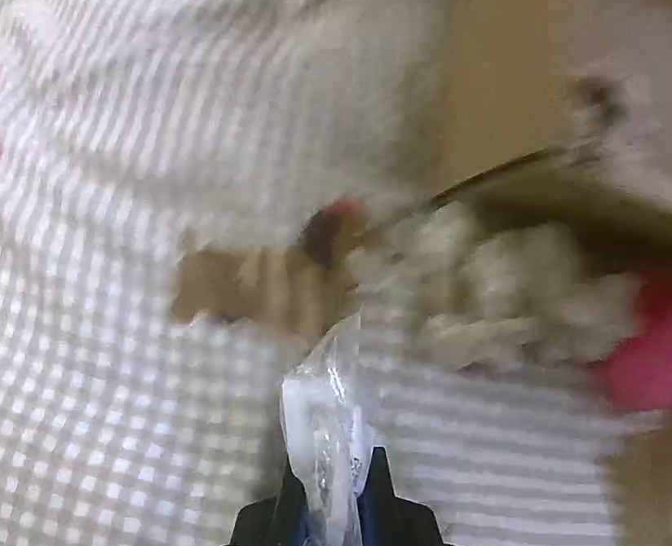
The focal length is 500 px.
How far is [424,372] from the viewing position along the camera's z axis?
141 mm

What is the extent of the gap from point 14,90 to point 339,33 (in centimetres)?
13.7

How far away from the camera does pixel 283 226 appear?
0.489 feet

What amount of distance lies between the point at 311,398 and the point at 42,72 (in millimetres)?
175

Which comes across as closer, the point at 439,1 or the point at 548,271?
the point at 548,271

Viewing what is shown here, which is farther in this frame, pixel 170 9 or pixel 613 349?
pixel 170 9

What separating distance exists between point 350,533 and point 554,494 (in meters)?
0.07

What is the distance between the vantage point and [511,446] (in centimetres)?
13.7

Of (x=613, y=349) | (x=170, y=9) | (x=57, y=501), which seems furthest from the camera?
(x=170, y=9)

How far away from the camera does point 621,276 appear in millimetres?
122

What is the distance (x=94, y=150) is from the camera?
0.521 feet

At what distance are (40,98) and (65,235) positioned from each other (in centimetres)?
7.0

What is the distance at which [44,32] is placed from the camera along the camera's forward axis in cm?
18.0

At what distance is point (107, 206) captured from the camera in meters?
0.15

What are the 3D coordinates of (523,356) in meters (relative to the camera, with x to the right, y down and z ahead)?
(0.054, 0.023, 0.136)

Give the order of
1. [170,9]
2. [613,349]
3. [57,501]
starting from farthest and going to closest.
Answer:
[170,9] > [613,349] > [57,501]

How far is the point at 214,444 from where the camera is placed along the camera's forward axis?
0.431ft

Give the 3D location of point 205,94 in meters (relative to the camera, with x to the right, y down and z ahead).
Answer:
(-0.045, -0.063, 0.163)

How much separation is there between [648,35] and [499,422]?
17.3 cm

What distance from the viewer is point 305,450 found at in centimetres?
10.6

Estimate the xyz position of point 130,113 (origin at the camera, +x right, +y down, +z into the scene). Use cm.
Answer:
(-7.2, -5.8, 16.3)

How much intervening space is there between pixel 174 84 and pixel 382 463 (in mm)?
143
